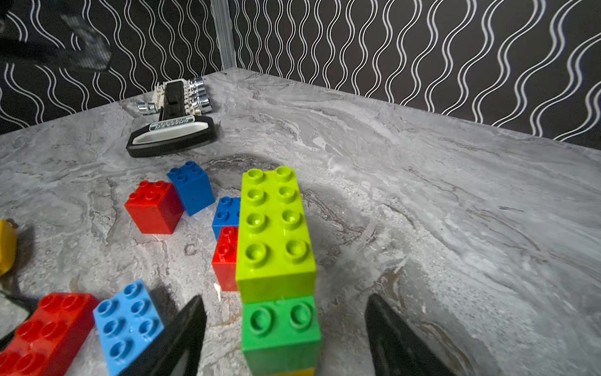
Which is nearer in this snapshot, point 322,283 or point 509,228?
point 322,283

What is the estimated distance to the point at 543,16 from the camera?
0.340 meters

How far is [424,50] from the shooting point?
43.4 centimetres

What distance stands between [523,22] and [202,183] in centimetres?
51.6

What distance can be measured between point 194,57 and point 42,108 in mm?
373

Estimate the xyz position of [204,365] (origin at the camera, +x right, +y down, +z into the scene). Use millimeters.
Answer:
(-63, 108, 141)

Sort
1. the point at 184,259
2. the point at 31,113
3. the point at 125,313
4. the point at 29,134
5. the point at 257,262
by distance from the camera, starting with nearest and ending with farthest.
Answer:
the point at 257,262, the point at 125,313, the point at 184,259, the point at 29,134, the point at 31,113

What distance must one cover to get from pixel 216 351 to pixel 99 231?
175mm

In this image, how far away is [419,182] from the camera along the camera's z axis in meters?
0.281

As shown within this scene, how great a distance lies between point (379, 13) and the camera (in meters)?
0.448

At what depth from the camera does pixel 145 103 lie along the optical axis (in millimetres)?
407

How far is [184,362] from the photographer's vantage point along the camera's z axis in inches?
3.02

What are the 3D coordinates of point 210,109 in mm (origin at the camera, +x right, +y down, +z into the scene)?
(-178, -145, 418)

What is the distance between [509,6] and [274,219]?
0.498m

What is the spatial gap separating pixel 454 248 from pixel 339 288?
0.386 ft

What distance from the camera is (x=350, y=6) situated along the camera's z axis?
470 millimetres

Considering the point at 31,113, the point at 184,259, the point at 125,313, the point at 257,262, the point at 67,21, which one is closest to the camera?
the point at 257,262

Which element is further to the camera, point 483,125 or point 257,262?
point 483,125

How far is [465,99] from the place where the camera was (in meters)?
0.434

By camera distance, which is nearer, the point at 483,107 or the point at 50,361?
the point at 50,361

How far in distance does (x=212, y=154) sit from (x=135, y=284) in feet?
0.658

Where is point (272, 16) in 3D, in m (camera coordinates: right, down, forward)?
(-0.077, -0.432, 0.581)

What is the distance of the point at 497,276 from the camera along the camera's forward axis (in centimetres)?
19.5
